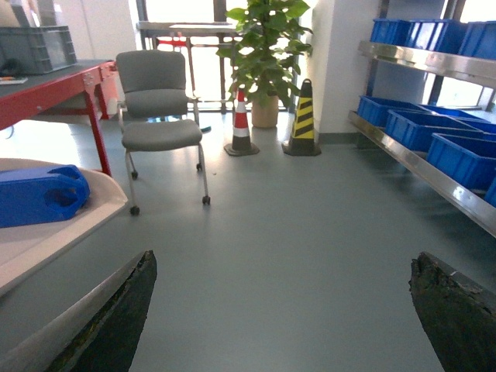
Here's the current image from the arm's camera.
Query: Which way must you shift to be aligned with the tray at pixel (47, 236): left or right?
Result: My answer: left.
Query: What is the depth gap between the gripper fingertips and the tray at pixel (47, 236), along the approach direction only?
Result: 14.0cm in the pointing direction.
